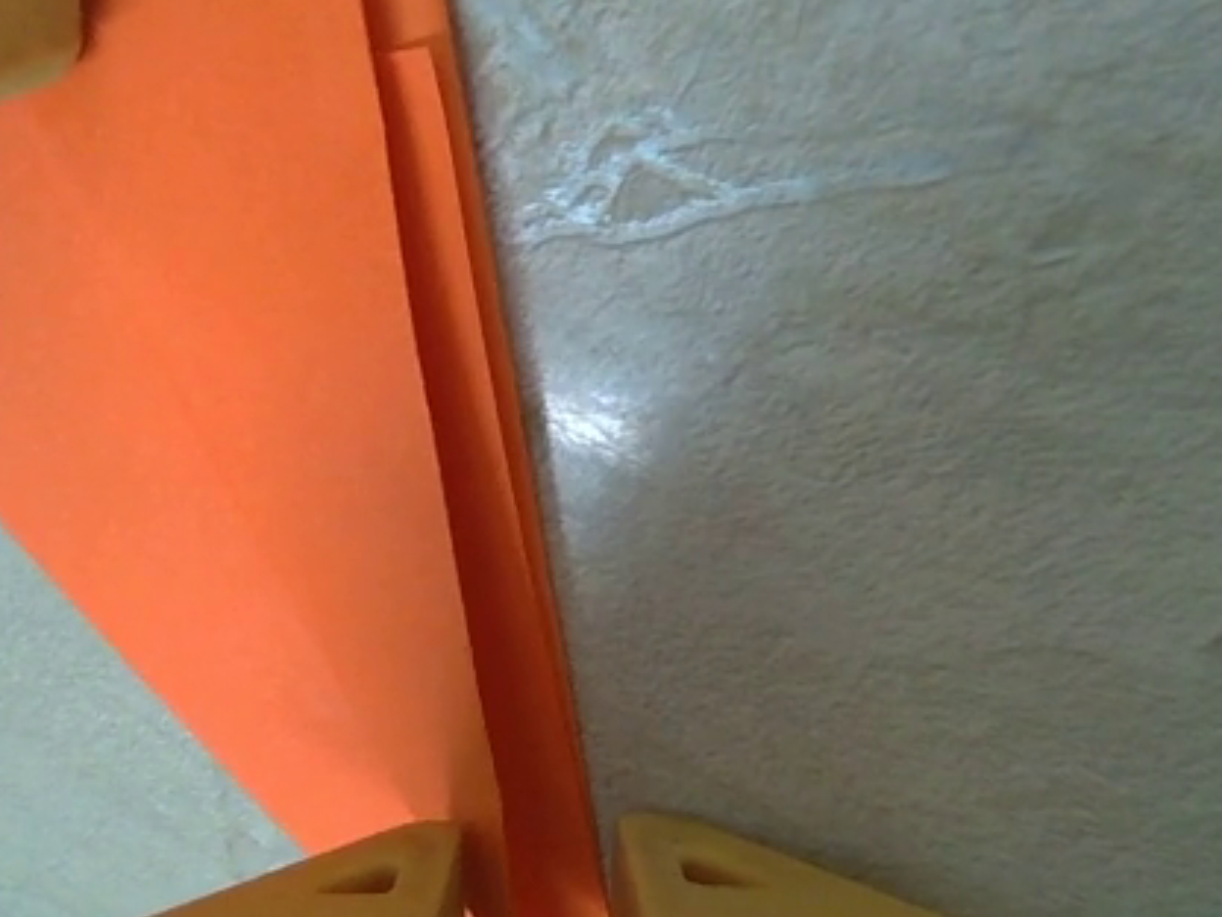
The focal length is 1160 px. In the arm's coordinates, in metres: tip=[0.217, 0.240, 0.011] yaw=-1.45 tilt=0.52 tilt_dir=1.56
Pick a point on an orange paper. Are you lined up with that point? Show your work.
Orange paper: at (174, 295)
Where the gripper would land: (547, 865)
Error right in the picture ~ -0.034 m
Error up in the picture ~ 0.043 m
Picture right, in the arm's axes = (cos(yaw), sin(yaw)) = (cos(-1.45), sin(-1.45)) = (0.121, -0.993)
Picture up, in the arm's axes = (-sin(yaw), cos(yaw)) = (0.993, 0.121)
Move = error right * picture right + error up * picture up = -0.034 * (0.121, -0.993) + 0.043 * (0.993, 0.121) = (0.039, 0.039) m
New position = tip + move = (0.217, 0.240) + (0.039, 0.039) = (0.256, 0.279) m
Distance to move = sqrt(0.039**2 + 0.039**2) = 0.055 m
Lined up (within 0.02 m)? 0.055 >= 0.02, so no
